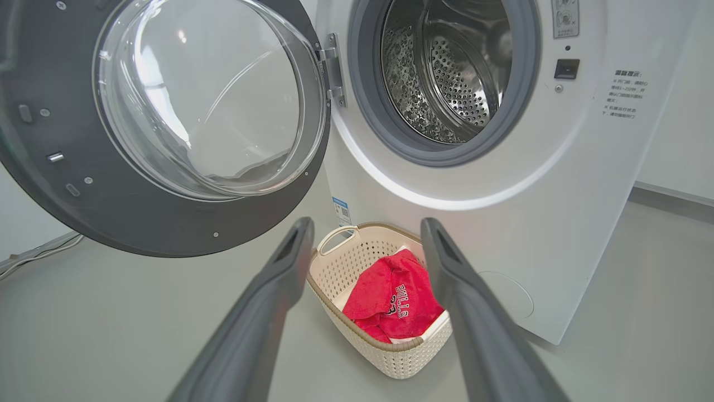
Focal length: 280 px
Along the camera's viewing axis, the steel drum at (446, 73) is 707 mm out.
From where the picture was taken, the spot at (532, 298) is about 452 mm away.
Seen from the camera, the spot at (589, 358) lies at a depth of 453 mm.
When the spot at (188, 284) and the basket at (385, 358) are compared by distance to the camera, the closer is the basket at (385, 358).
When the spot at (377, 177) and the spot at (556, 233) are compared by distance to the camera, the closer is the spot at (556, 233).
